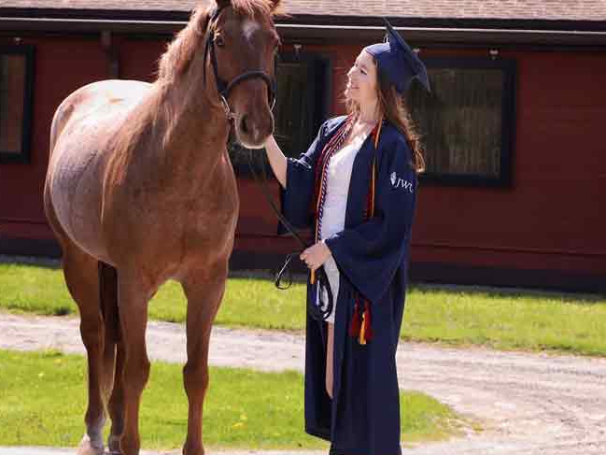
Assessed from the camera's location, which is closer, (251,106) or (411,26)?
(251,106)

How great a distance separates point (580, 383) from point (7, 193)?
10620mm

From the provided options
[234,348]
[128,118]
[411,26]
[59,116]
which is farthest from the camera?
[411,26]

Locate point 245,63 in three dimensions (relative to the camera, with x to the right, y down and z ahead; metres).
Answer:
(-0.25, -0.70, 6.06)

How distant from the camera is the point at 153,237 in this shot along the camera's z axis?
675 centimetres

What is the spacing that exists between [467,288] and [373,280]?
41.4 ft

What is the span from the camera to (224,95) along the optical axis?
611 centimetres

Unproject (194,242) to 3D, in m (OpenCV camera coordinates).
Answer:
(-0.52, 0.07, 6.76)

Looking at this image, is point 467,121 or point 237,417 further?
point 467,121

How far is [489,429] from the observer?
33.1 ft

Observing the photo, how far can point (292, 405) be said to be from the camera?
10.6 metres

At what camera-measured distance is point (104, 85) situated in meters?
9.16

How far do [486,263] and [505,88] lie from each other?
2.35 meters

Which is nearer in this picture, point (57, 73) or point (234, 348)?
point (234, 348)

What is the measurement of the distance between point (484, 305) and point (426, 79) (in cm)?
1035

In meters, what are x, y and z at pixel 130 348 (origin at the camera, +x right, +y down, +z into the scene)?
(-0.86, 0.60, 6.98)

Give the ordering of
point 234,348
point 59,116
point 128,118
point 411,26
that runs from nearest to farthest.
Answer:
point 128,118 < point 59,116 < point 234,348 < point 411,26

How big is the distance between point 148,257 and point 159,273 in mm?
110

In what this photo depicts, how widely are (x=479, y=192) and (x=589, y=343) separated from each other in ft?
17.7

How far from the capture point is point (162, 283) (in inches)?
278

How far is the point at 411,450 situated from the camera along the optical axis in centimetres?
925

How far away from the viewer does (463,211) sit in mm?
19025

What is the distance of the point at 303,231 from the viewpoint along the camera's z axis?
16789 mm
